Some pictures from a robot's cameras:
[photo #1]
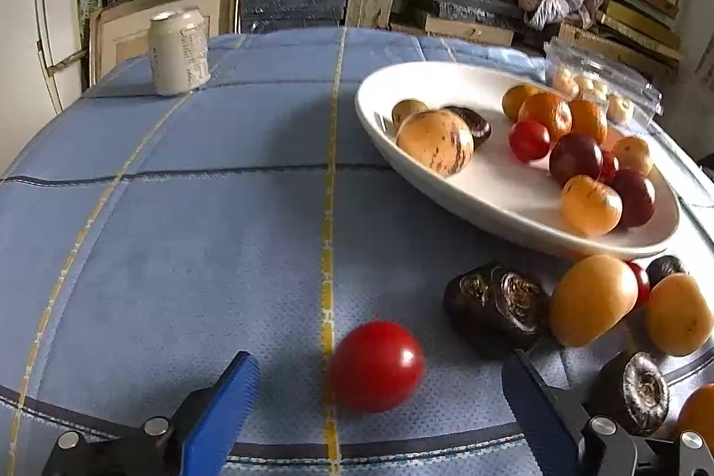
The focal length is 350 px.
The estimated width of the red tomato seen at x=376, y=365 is 30 millimetres.
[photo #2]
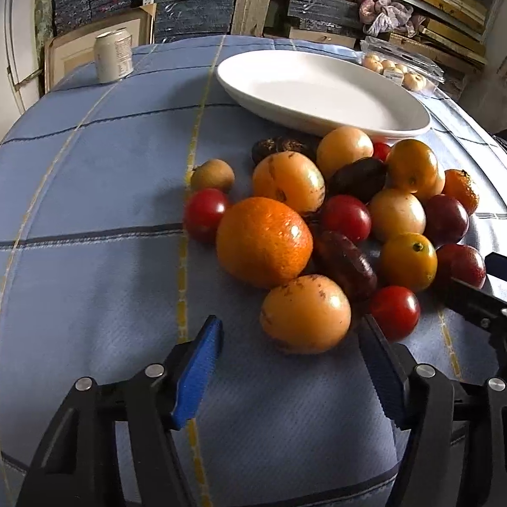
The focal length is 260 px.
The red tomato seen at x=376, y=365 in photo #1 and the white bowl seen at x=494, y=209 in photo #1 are 84 millimetres apart.
